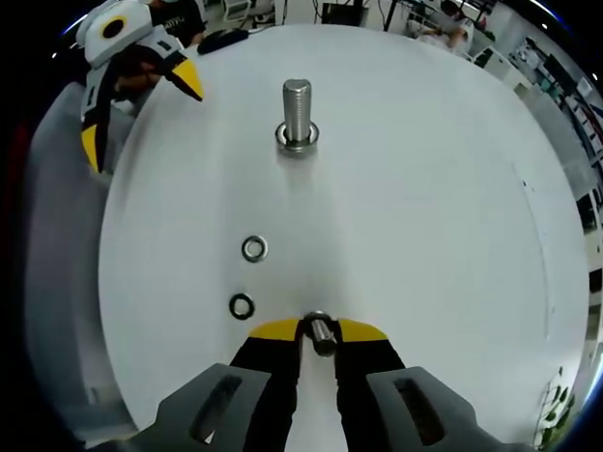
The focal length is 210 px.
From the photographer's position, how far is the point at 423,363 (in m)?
0.11

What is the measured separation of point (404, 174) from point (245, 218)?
142 millimetres

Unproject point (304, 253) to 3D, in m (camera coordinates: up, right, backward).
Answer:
(-0.019, 0.002, -0.144)

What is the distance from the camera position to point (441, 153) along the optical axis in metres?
0.18

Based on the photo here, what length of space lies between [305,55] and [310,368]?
1.266 ft

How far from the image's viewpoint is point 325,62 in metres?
0.23

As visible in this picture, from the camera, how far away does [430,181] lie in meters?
0.16

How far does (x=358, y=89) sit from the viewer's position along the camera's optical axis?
0.677 feet

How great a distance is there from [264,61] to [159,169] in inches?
8.65

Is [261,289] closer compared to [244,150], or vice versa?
[261,289]

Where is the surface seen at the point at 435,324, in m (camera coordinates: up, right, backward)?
(-0.078, 0.106, -0.124)

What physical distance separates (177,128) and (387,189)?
0.24 metres

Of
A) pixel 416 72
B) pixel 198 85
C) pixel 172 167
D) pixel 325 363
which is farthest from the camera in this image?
pixel 416 72

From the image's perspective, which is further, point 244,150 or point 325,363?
point 244,150

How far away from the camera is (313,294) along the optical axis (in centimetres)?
13.5

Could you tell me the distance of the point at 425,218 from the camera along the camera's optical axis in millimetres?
152

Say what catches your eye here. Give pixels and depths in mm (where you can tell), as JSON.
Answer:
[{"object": "small silver upright bolt", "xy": [321, 337]}, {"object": "white tabletop", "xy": [428, 188], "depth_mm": 161}]

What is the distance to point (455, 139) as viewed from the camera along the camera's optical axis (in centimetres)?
18.5
